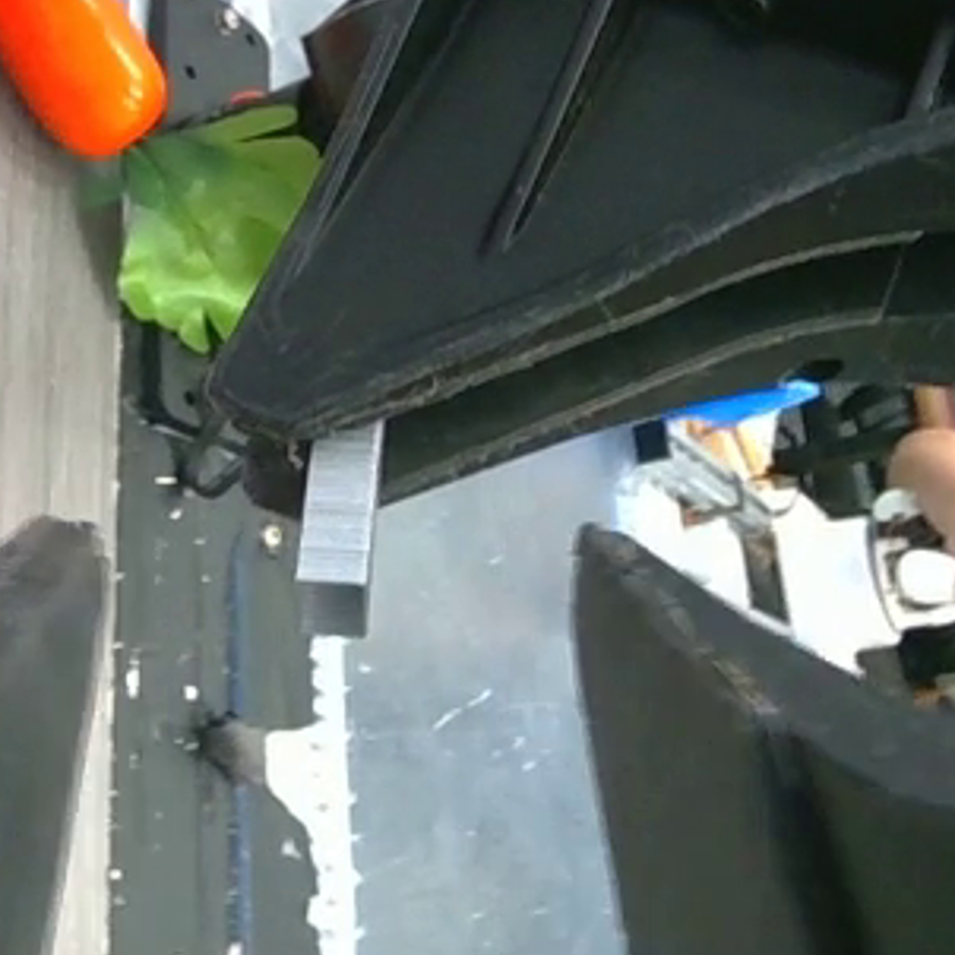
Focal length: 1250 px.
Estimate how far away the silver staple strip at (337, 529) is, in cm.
14.4
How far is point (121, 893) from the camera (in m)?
0.375
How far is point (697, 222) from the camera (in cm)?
14.2
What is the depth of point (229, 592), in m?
0.454
